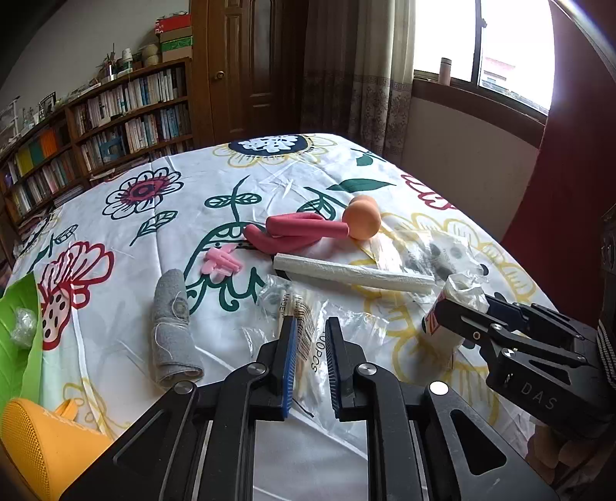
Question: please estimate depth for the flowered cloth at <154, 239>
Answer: 21.9 centimetres

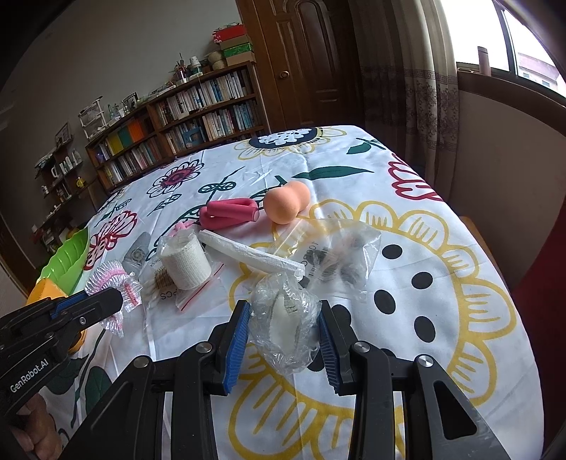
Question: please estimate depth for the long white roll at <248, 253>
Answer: 18.7 centimetres

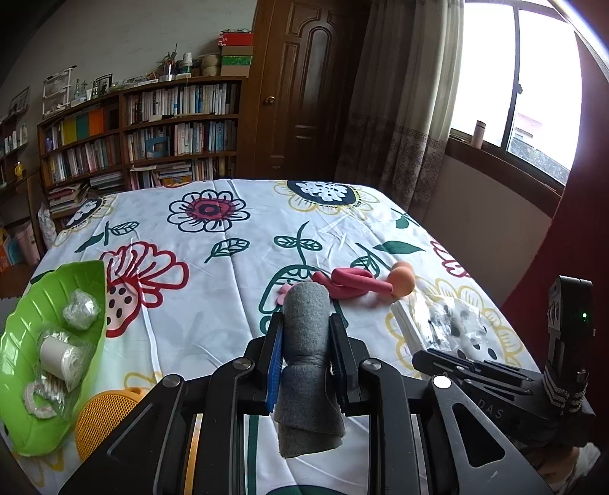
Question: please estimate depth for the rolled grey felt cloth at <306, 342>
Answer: 9.9 centimetres

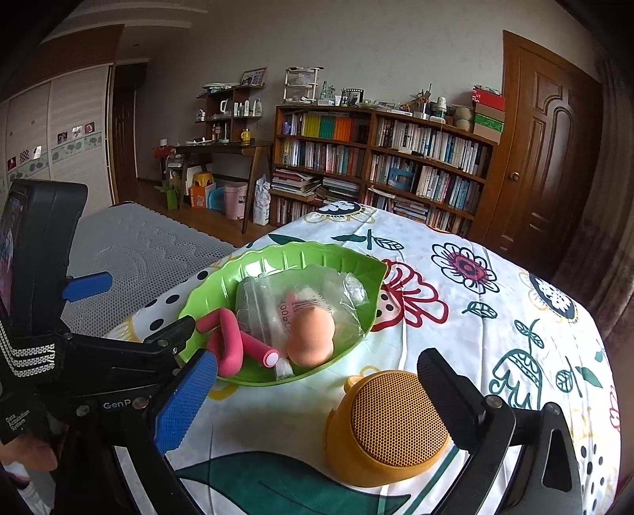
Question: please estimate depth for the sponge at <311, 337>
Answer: 17.5 centimetres

